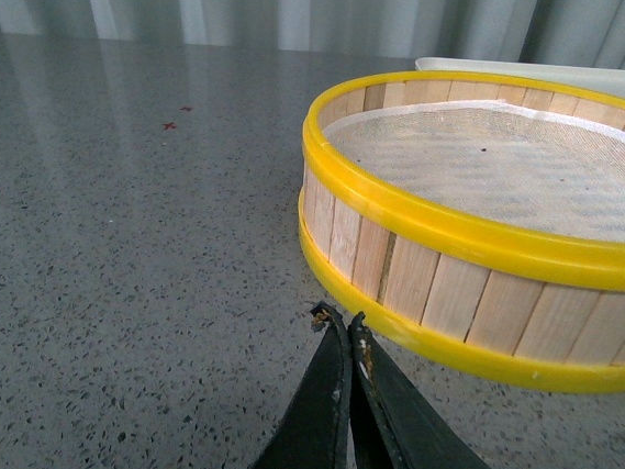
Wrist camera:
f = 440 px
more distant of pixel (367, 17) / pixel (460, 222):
Pixel (367, 17)
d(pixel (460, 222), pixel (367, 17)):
24.5 inches
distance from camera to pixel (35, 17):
27.0 inches
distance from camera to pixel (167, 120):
16.1 inches
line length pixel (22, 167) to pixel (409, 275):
11.5 inches
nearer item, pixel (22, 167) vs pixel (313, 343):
Pixel (313, 343)
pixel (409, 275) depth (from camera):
6.8 inches
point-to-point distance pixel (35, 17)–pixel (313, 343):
30.3 inches
